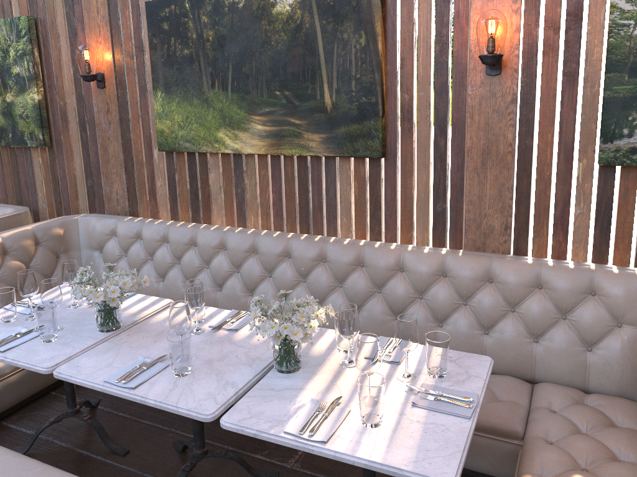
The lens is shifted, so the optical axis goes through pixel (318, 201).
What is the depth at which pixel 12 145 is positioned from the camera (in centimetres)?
448

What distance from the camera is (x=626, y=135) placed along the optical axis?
2583mm

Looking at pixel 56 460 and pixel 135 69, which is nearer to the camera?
pixel 56 460

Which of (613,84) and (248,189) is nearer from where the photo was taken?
(613,84)

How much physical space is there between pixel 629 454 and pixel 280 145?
7.66ft

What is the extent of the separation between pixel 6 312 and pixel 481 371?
2213 millimetres

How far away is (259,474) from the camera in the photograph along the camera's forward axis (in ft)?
8.31

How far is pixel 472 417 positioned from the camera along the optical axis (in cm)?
182

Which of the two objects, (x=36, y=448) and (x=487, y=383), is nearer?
(x=487, y=383)

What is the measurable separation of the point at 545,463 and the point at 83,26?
393 centimetres

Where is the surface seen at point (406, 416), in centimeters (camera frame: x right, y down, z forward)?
(29, 72, 184)

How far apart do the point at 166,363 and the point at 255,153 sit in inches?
63.0

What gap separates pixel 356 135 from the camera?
3.16 meters

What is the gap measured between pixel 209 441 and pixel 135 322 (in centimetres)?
73

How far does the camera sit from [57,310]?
283 centimetres

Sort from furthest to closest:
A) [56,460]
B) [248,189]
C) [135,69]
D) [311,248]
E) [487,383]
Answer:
1. [135,69]
2. [248,189]
3. [311,248]
4. [56,460]
5. [487,383]

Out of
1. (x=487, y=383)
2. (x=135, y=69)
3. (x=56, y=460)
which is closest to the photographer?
(x=487, y=383)

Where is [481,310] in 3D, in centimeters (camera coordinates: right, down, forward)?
(84, 56, 283)

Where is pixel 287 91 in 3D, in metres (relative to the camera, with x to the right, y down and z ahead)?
(-0.19, -0.66, 3.30)

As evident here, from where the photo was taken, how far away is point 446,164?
305cm

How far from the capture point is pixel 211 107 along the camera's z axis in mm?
3564

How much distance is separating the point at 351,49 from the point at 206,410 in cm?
204

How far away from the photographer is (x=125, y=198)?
4150mm
